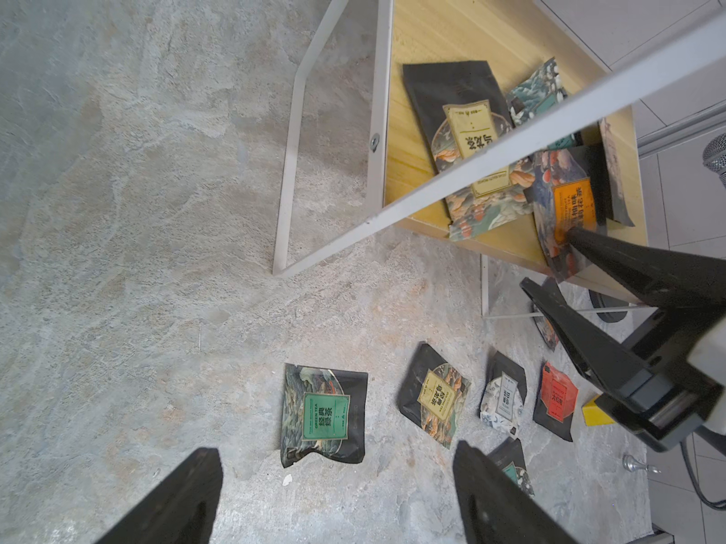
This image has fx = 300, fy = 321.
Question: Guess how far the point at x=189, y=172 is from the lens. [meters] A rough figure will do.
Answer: 0.24 meters

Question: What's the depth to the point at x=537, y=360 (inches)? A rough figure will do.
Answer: 18 inches

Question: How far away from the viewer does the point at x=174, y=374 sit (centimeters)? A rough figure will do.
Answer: 21 centimeters

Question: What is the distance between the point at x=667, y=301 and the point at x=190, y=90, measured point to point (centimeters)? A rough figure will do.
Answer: 37 centimeters

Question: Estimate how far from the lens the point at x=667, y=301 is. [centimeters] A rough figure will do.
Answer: 20 centimeters

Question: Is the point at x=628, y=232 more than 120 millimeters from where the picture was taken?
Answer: Yep

